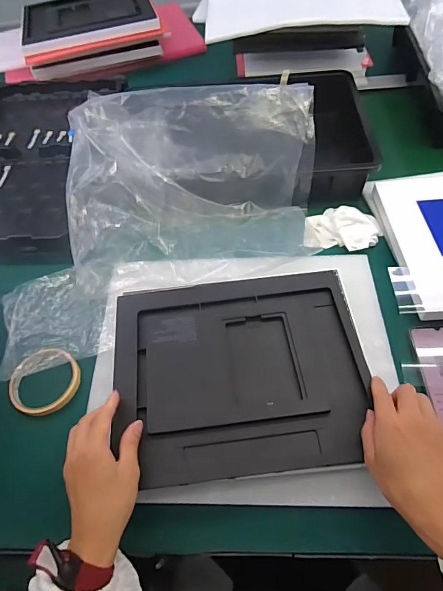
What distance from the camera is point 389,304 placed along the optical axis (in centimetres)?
51.3

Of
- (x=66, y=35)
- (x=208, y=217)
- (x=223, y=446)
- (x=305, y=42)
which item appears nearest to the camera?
(x=223, y=446)

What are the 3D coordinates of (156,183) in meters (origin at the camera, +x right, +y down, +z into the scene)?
(-0.101, -0.172, 0.611)

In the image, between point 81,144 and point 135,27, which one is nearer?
point 81,144

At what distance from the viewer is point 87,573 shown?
32.5 centimetres

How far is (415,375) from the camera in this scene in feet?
1.585

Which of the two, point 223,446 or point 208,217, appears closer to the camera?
point 223,446

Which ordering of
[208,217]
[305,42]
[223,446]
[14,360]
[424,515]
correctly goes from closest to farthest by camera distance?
[424,515]
[223,446]
[14,360]
[208,217]
[305,42]

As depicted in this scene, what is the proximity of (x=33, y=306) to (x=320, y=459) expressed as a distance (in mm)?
442

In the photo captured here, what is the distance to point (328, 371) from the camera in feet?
1.528

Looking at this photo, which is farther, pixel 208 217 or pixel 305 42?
pixel 305 42

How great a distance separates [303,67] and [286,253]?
43.9cm

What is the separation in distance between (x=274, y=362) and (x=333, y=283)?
140 millimetres

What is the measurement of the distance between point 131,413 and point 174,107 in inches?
17.16

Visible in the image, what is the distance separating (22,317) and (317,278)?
1.377 ft

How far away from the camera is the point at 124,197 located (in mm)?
602

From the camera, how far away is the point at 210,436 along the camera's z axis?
43.3 centimetres

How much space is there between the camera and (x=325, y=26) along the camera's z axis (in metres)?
0.658

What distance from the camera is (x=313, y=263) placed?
0.571 metres

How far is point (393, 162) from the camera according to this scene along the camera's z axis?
0.784m

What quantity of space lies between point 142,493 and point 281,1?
30.98 inches

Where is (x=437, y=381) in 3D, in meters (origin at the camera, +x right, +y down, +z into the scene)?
(0.256, 0.102, 0.472)

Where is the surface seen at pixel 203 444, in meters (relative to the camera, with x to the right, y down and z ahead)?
(-0.019, 0.162, 0.429)
